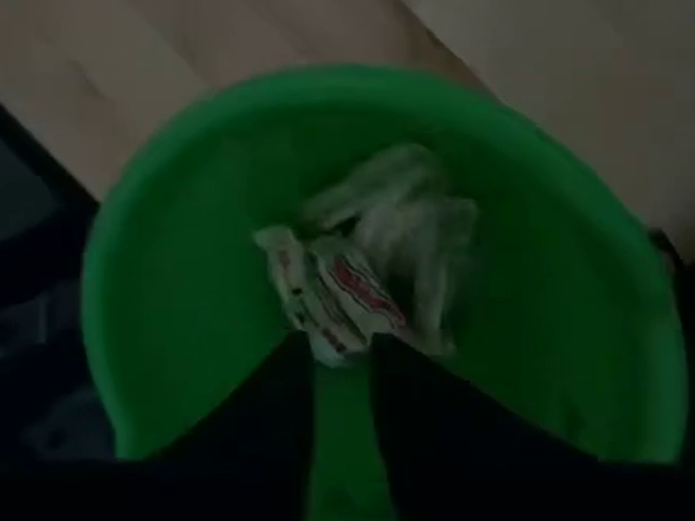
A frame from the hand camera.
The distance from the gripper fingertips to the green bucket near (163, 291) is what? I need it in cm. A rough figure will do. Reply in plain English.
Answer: roughly 9 centimeters
